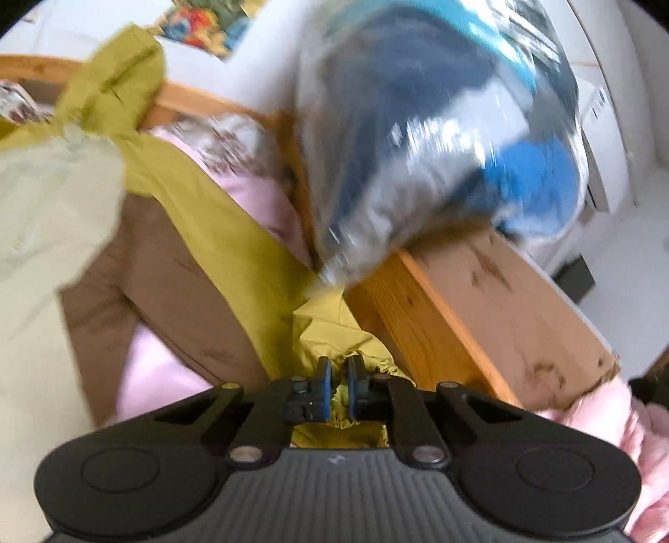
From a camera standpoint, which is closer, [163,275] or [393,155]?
[393,155]

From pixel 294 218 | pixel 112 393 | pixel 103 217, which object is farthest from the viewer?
pixel 294 218

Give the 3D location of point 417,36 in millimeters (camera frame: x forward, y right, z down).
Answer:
(195, 65, -221)

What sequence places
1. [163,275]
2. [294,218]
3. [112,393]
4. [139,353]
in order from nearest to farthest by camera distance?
[112,393] → [139,353] → [163,275] → [294,218]

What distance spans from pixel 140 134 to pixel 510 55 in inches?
19.01

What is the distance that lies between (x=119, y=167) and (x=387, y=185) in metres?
0.374

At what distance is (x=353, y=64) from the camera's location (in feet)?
0.730

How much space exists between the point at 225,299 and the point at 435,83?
9.60 inches

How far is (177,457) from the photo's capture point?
0.051 meters

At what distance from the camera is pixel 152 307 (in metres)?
0.231

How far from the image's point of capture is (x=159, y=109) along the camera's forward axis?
48.1cm

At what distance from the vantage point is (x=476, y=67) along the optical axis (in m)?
0.182

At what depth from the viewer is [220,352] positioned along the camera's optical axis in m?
0.227

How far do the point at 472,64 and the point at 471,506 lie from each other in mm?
272

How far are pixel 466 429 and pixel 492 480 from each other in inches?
0.83

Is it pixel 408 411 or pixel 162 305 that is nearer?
pixel 408 411

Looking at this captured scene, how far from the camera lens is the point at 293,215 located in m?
0.422

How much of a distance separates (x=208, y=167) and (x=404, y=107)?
317 mm

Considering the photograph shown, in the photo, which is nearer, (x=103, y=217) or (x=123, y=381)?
(x=123, y=381)

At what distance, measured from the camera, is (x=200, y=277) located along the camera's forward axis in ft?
0.867

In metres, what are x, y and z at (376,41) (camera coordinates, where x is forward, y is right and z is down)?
(0.208, 0.031, -0.222)

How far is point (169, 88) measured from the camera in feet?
1.508

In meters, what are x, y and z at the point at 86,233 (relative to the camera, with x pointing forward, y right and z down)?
(0.270, -0.297, -0.071)
